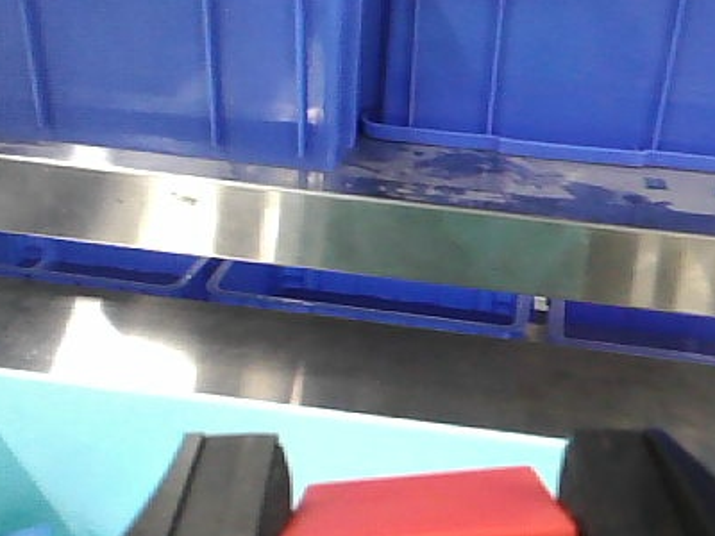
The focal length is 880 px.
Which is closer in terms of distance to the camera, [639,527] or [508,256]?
[639,527]

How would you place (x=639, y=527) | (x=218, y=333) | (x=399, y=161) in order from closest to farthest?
(x=639, y=527)
(x=218, y=333)
(x=399, y=161)

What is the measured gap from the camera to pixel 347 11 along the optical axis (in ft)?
2.036

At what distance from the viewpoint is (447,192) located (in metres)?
0.612

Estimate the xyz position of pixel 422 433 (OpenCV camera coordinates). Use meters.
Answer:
(0.028, 0.071, 0.378)

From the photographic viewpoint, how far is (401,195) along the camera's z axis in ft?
1.952

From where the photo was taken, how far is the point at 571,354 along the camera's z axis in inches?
24.01

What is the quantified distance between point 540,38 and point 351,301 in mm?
652

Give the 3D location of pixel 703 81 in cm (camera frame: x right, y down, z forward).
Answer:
(27.4, -14.8, 68.4)

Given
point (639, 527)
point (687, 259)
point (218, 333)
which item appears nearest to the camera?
point (639, 527)

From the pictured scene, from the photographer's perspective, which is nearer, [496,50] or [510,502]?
[510,502]

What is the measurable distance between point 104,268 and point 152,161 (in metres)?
0.814

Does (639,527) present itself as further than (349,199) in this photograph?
No

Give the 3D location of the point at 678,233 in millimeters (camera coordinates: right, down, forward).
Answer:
(204, -22, 551)

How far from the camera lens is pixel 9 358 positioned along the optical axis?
1.947 feet

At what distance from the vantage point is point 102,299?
0.665 m

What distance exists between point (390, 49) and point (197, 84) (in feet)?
0.539

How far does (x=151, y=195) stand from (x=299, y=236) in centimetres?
10.5

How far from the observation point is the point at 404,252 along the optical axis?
595mm

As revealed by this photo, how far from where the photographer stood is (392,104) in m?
0.739

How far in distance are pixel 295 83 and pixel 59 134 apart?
0.626 feet

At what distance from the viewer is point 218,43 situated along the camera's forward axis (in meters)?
0.637

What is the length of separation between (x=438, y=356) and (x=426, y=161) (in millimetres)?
168
